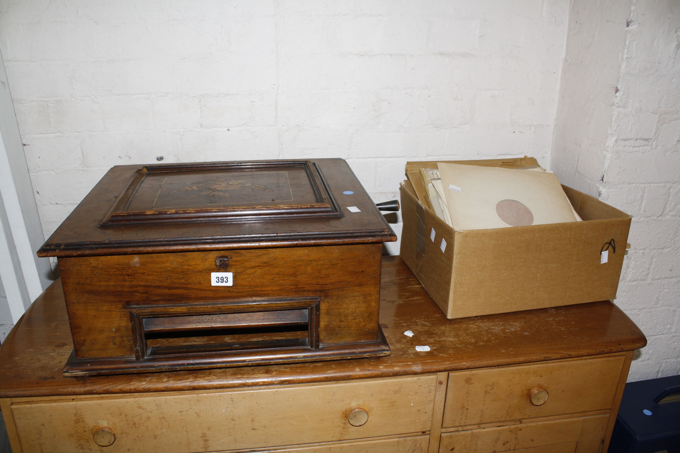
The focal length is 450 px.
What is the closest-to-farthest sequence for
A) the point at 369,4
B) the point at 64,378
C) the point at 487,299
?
the point at 64,378
the point at 487,299
the point at 369,4

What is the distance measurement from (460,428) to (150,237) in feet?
3.11

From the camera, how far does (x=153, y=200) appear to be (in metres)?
1.16

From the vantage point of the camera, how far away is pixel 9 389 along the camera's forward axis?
3.34 ft

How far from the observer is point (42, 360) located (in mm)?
1106

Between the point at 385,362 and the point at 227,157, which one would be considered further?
the point at 227,157

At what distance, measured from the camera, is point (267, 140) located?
1.63 meters

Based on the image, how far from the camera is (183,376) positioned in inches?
42.2

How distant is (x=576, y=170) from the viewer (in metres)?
1.63

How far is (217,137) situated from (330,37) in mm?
529

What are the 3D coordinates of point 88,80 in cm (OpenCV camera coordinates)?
(-83, -49, 148)

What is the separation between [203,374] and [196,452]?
0.75 ft

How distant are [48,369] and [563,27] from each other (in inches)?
76.7

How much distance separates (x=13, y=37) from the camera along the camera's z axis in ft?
4.59

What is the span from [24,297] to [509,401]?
166 cm

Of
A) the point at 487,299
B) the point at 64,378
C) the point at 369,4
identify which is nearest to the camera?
the point at 64,378

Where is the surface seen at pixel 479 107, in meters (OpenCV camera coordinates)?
(0.53, -0.46, 1.70)

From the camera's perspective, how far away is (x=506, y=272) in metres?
1.25

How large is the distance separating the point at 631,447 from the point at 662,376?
1.66ft

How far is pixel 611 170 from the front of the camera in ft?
4.86

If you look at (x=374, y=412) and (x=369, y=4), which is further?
(x=369, y=4)

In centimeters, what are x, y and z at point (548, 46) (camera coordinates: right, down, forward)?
(78, -67, 166)
